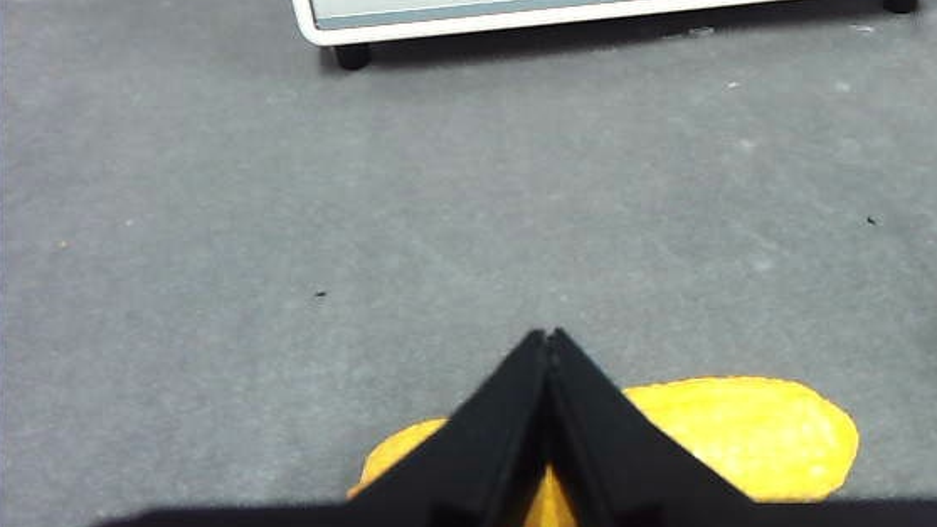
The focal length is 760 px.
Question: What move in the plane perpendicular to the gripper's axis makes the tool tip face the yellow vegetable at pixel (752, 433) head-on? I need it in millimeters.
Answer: 51 right, 53 down

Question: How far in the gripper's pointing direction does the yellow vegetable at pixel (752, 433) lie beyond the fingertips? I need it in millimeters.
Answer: 57

